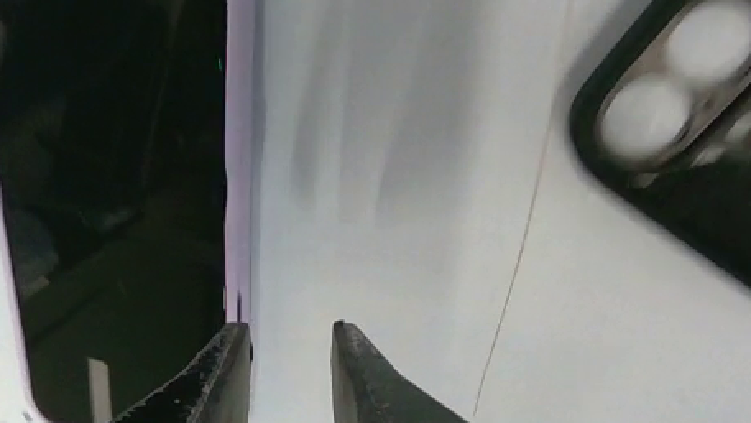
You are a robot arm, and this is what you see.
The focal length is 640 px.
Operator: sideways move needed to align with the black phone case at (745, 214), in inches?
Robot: 3.9 inches to the right
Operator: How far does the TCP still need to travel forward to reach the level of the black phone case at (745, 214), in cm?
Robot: 0.9 centimetres
